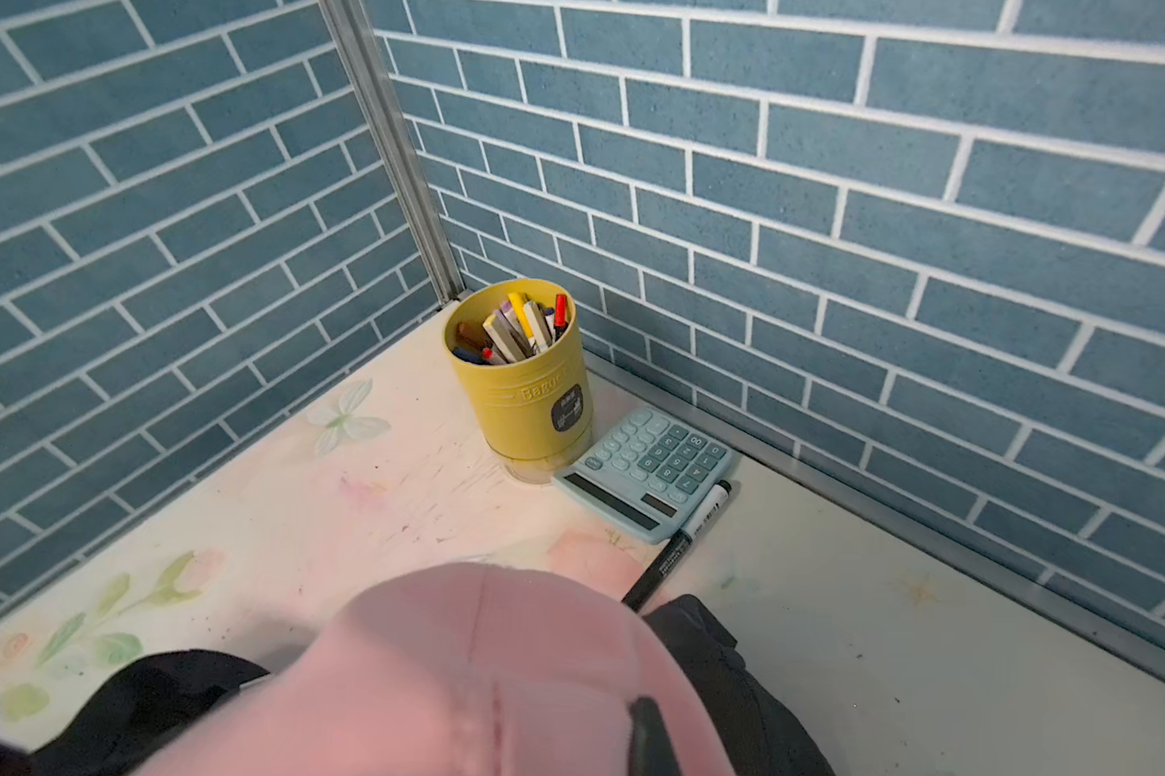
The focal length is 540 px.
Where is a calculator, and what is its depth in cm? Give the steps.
Location: (650, 469)
Opposite edges: (605, 436), (695, 508)
Size in pixels = sqrt((695 - 605)^2 + (508 - 436)^2) = 115 px
True size ≈ 11.7 cm
Distance from the camera = focal length * true size / size in pixels = 540 * 11.7 / 115 = 54.9 cm
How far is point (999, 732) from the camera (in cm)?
37.2
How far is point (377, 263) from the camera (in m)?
0.743
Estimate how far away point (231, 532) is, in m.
0.562
